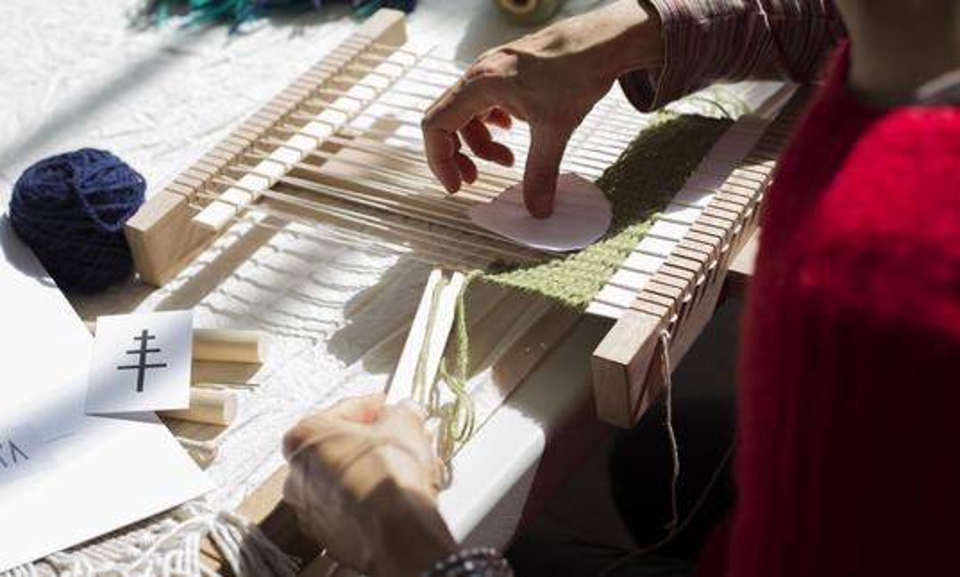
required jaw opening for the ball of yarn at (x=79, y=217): 9 cm
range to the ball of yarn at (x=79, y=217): 112 cm
